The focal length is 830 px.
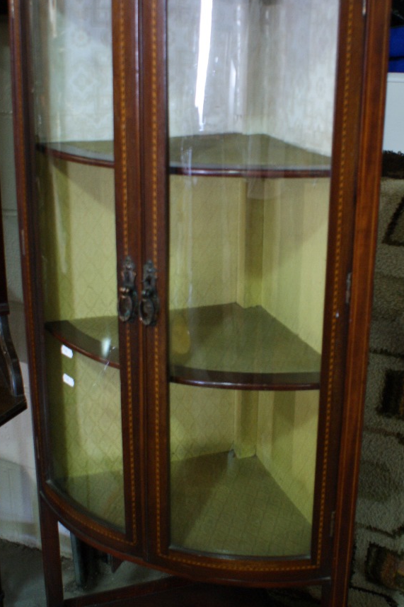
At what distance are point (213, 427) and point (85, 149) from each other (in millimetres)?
545

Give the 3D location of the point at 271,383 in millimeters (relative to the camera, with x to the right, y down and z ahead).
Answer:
(114, 132, 1351)

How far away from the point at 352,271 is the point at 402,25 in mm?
1293

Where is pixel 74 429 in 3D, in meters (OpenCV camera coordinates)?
(-0.25, 0.25, 1.63)

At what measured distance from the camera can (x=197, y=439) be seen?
4.96 feet

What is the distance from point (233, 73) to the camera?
133cm

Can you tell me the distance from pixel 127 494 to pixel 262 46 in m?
0.79

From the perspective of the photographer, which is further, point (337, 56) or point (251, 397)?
point (251, 397)

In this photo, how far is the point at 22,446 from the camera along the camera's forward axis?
2.40 m

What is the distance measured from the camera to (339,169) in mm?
1217

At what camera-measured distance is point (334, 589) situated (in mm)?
1394

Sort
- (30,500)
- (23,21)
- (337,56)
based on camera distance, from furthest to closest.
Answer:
(30,500) > (23,21) > (337,56)

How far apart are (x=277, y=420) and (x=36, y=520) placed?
48.4 inches

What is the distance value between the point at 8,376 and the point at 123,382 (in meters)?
0.41

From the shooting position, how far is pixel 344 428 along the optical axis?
4.35 feet

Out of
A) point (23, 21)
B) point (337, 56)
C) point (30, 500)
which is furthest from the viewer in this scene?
point (30, 500)

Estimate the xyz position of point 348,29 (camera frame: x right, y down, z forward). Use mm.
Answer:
(205, -381, 1172)

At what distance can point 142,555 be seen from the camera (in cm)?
148

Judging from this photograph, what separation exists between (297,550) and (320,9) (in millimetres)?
873

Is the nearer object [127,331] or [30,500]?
[127,331]

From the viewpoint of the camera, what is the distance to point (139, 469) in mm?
1442

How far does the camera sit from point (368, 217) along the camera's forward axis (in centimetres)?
123
